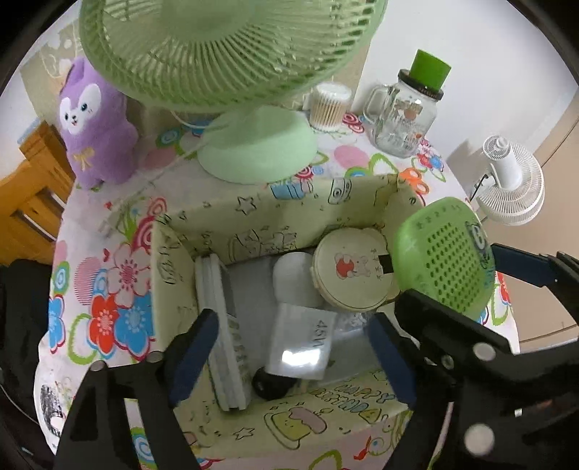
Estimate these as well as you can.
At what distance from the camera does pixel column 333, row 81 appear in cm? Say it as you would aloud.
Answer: thirty centimetres
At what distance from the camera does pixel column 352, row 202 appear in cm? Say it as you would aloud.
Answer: sixteen centimetres
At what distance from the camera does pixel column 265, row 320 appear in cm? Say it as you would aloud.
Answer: nineteen centimetres
